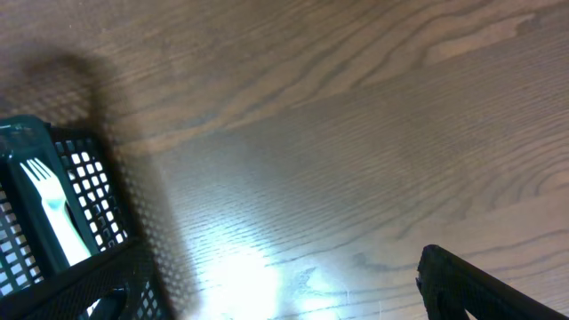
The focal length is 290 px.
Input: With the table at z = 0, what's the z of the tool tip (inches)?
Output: Around 9 in
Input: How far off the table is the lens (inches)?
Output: Around 12 in
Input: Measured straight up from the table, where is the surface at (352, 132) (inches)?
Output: Around 0 in
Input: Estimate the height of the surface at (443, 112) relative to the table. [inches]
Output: Around 0 in
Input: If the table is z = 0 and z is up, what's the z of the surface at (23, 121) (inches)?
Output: Around 3 in
